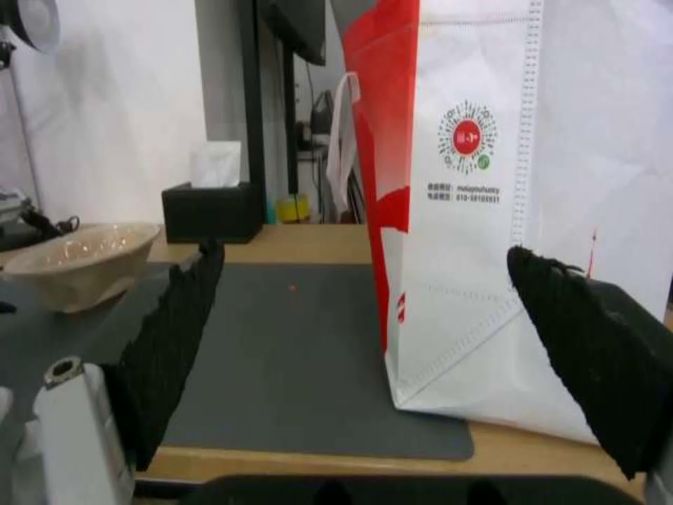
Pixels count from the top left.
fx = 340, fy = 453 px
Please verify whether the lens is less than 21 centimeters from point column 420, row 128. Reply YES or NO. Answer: NO.
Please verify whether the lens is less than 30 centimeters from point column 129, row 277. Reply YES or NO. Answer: NO.
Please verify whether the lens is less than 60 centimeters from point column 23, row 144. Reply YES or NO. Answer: NO.
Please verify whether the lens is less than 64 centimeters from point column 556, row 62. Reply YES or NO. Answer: YES.
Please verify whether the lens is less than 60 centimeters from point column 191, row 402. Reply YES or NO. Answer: YES.
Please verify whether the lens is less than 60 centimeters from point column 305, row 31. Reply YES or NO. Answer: NO.
